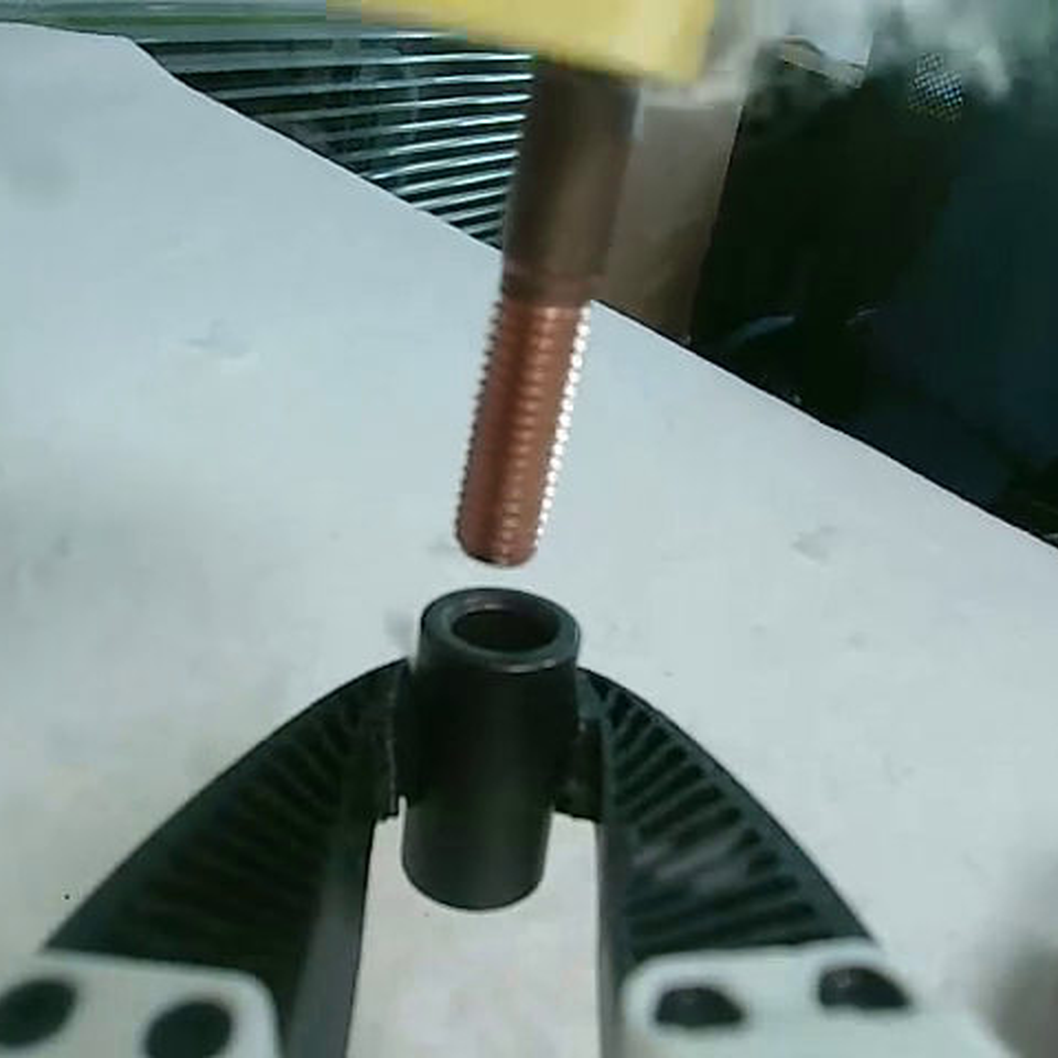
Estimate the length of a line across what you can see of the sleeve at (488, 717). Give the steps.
Physical span ≈ 4.2 cm
Endpoints: (488, 587), (488, 911)
Apparent span = 911 − 587 = 324 px
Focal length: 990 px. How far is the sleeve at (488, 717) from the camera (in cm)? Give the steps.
Distance from the camera = focal length × physical span ÷ apparent span = 990 × 4.2 ÷ 324 = 12.8 cm
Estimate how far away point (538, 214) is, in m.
0.085
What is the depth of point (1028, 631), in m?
0.373
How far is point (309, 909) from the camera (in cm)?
8.6
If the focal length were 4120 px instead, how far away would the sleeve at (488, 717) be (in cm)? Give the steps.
Distance from the camera = focal length × physical span ÷ apparent span = 4120 × 4.2 ÷ 324 = 53.4 cm
